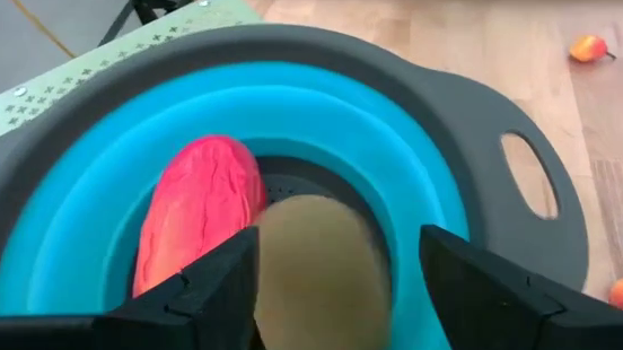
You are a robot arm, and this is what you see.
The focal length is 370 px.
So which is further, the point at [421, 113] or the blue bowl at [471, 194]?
the point at [421, 113]
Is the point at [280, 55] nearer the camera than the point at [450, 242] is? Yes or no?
no
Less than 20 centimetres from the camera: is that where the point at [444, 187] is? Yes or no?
yes
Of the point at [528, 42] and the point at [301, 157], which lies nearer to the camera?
the point at [301, 157]
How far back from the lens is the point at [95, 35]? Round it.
about 198 centimetres
